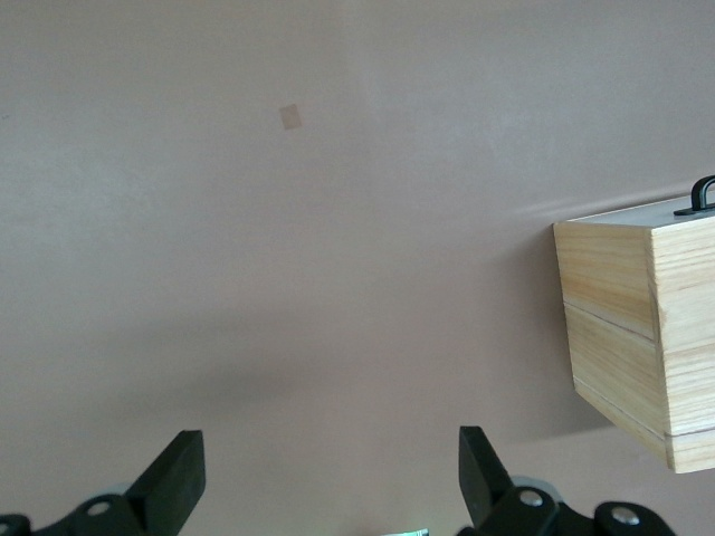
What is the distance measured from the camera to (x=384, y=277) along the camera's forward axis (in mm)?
610

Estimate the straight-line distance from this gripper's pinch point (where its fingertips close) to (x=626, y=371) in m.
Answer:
0.455

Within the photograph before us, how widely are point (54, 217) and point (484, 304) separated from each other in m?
0.610

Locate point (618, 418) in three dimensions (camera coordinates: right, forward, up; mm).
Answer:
(317, 528, -179)

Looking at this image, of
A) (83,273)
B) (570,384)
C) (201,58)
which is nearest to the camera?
(201,58)

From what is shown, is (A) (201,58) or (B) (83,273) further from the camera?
(B) (83,273)

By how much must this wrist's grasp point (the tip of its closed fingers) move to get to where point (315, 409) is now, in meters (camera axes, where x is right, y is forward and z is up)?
(-0.057, 0.474, -0.139)

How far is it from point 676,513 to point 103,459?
887 mm

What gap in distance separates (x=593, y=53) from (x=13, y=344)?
0.899 meters

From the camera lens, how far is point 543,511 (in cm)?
10.1

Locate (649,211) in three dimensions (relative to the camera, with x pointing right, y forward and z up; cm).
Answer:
(34.9, 52.0, 7.4)

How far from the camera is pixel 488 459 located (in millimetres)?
122

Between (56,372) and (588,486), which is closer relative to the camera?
(56,372)

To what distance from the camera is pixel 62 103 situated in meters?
0.566

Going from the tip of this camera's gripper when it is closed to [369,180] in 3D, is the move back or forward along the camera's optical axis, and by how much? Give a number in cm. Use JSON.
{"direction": "forward", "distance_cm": 42.5}

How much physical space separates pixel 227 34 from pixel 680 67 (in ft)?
1.978

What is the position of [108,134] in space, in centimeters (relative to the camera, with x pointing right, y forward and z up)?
(-33.6, 57.3, 18.5)

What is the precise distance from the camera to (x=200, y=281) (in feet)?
1.988

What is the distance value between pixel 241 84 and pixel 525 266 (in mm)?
460

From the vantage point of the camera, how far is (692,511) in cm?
67.5

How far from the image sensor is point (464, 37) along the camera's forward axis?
56.4 centimetres

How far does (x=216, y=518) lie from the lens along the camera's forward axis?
660mm

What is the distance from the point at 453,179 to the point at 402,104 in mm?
120

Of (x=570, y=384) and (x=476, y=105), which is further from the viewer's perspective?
(x=570, y=384)

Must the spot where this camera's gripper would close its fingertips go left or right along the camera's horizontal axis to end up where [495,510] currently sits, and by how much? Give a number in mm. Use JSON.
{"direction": "right", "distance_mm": 41}

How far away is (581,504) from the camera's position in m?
0.669

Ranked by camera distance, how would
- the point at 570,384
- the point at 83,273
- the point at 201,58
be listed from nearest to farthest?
1. the point at 201,58
2. the point at 83,273
3. the point at 570,384
